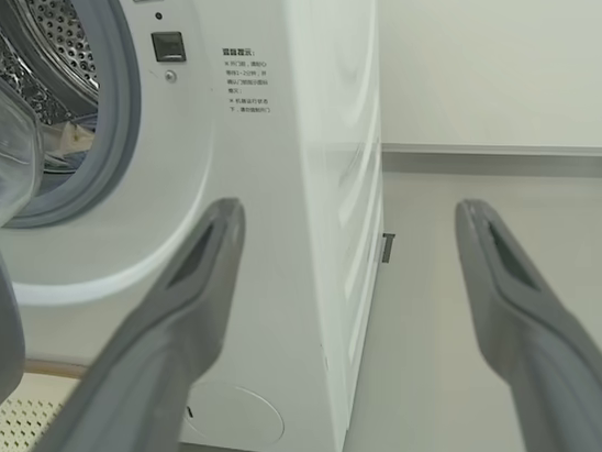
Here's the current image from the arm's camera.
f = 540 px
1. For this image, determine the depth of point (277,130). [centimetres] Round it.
38
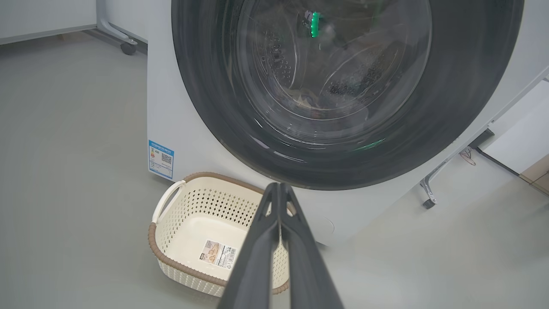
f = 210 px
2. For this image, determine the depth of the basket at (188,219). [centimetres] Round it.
50
